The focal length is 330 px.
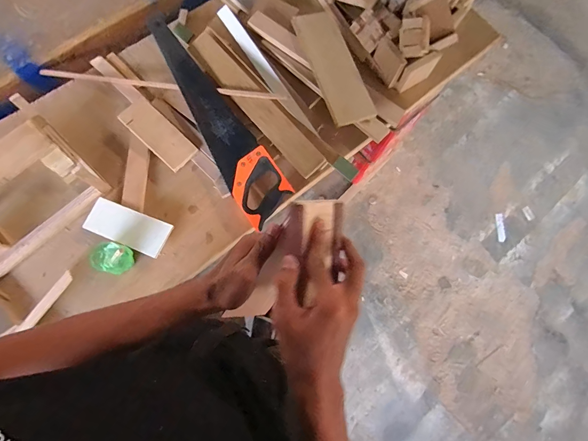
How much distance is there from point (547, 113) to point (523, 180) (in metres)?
0.338

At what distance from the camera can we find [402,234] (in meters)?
1.528

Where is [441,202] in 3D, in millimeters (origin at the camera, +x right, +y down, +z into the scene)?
(698, -87, 1564)

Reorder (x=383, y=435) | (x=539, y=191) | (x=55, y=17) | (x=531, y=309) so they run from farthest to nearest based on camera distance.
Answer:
(x=539, y=191)
(x=531, y=309)
(x=383, y=435)
(x=55, y=17)

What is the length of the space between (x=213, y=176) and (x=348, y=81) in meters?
0.369

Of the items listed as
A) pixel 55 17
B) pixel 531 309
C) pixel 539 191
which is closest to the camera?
pixel 55 17

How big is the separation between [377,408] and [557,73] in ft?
6.170

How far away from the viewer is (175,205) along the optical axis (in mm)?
700

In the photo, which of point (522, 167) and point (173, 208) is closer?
point (173, 208)

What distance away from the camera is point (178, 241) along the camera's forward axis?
27.09 inches

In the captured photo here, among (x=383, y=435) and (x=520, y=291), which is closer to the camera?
(x=383, y=435)

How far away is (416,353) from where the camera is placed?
1.418 m

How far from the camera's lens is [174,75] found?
729 millimetres

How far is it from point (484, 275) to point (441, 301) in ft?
0.759

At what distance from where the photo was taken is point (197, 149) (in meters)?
0.715

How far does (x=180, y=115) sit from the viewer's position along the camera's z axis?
2.394 ft

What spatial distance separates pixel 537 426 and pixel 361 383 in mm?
753

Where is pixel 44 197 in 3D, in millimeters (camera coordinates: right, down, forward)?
(-498, -46, 656)

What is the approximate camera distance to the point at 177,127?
2.364 ft

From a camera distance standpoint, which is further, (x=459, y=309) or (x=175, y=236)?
(x=459, y=309)

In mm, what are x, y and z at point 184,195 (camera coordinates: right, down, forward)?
(-234, -53, 705)

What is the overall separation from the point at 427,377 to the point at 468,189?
0.880 meters

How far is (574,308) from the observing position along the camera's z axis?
56.71 inches
